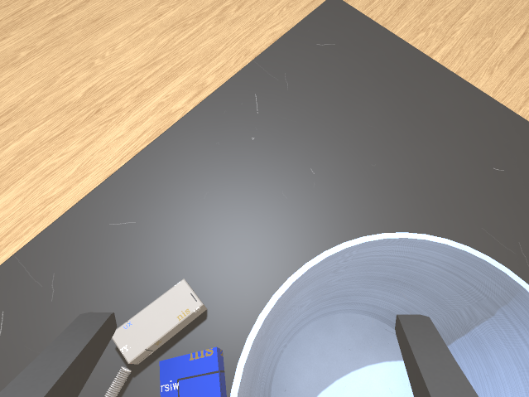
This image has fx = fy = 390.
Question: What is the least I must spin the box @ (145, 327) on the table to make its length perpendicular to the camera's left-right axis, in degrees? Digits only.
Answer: 50

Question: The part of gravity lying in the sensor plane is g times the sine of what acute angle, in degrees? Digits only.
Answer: 24

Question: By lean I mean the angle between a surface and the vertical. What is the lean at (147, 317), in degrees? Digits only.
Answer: 90

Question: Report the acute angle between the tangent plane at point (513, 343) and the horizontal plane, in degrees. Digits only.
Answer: 87

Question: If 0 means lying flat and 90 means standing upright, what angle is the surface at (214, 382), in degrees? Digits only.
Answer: 42

